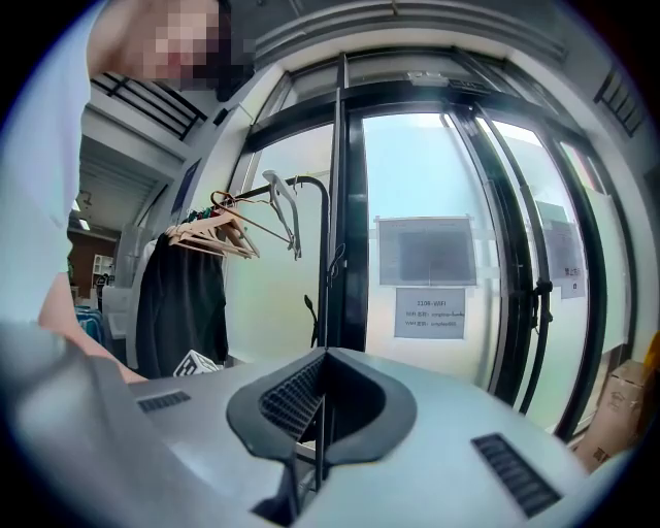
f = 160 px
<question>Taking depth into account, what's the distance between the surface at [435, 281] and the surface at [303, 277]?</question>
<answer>Taking depth into account, the surface at [435, 281] and the surface at [303, 277] are 60 cm apart.</answer>
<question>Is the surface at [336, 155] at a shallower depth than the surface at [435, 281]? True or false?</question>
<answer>False</answer>
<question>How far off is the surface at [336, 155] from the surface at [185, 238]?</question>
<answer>The distance of the surface at [185, 238] from the surface at [336, 155] is about 78 cm.</answer>
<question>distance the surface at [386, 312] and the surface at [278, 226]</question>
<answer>As the crow flies, the surface at [386, 312] to the surface at [278, 226] is 74 cm.</answer>
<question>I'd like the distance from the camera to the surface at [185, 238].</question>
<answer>Relative to the camera, the surface at [185, 238] sits at a depth of 36 cm.</answer>
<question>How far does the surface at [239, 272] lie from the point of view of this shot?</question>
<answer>In camera coordinates, the surface at [239, 272] has a depth of 95 cm.</answer>
